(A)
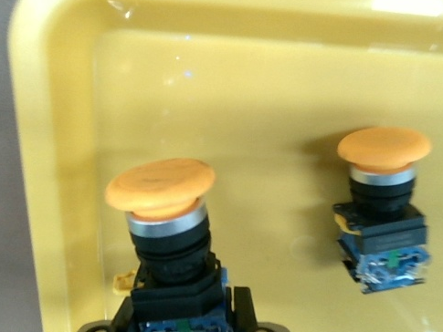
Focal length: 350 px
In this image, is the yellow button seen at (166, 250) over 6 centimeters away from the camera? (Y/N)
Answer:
Y
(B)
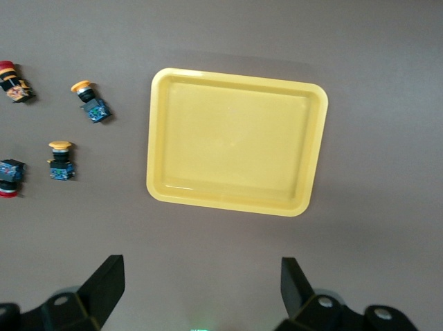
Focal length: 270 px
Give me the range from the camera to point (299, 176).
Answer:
56.1 centimeters
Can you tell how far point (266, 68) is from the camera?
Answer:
51.9 centimeters
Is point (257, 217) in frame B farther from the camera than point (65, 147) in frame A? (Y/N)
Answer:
Y
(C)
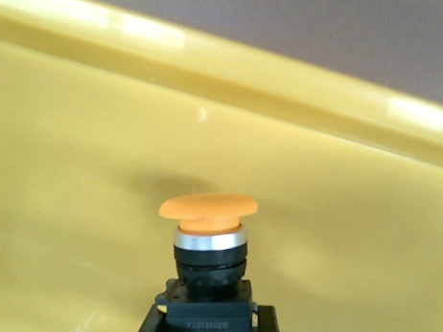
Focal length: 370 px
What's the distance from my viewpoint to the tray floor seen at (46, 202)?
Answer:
18.9 centimeters
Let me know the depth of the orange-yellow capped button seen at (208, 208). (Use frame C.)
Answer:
13.9 centimeters
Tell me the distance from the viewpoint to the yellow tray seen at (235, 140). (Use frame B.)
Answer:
55.4 centimeters
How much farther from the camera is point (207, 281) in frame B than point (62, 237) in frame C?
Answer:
44.1 centimeters
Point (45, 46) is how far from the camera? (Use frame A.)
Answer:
14.0 centimeters
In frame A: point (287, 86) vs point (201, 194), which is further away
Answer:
point (287, 86)
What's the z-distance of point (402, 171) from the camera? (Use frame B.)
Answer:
55.4 centimeters
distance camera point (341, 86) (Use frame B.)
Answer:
52.1 centimeters
